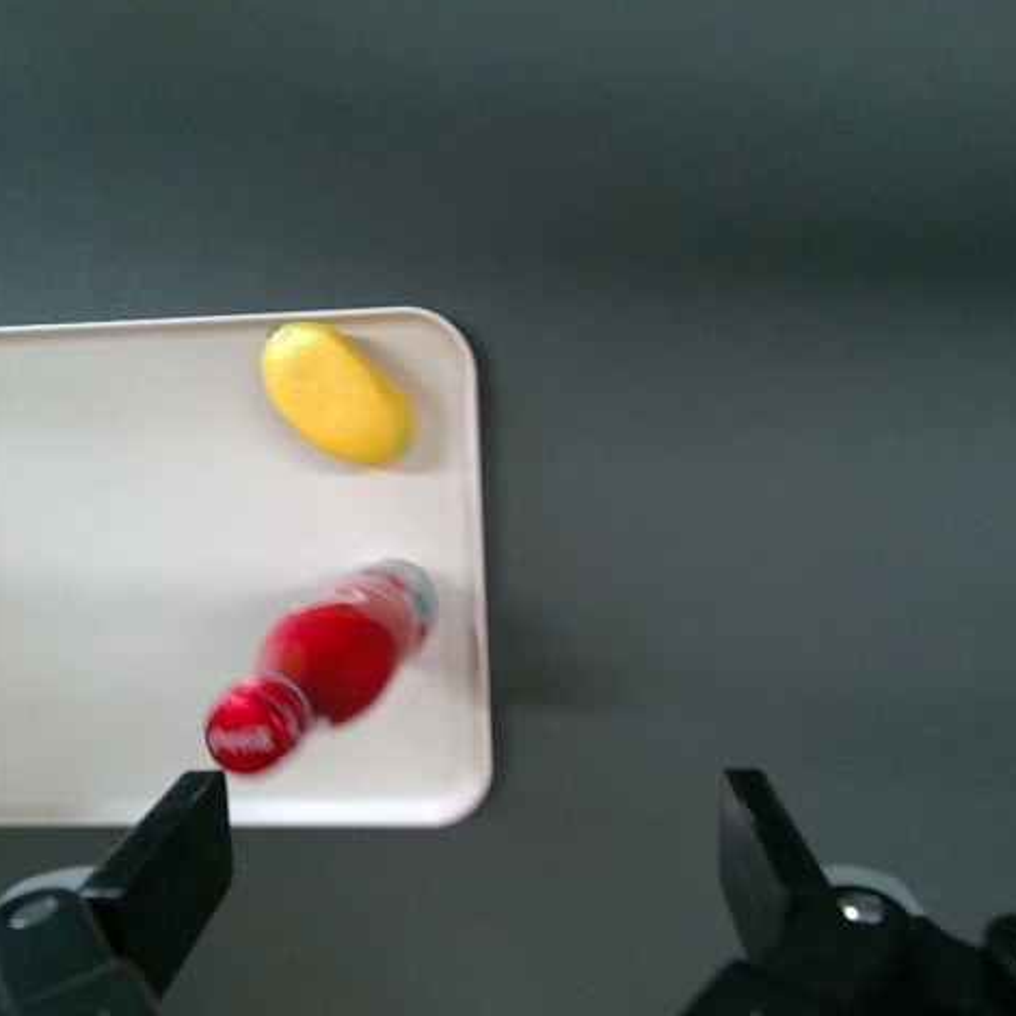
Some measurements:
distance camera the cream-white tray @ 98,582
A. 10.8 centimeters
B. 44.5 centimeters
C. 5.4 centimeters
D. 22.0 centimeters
B
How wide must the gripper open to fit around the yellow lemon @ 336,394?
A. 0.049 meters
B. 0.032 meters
A
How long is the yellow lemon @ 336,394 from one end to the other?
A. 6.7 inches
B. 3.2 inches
B
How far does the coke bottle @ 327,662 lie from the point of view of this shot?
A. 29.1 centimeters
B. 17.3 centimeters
A
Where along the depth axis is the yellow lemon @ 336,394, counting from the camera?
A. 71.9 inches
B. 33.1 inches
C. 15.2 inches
C
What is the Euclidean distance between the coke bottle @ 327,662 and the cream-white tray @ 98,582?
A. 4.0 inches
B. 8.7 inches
B
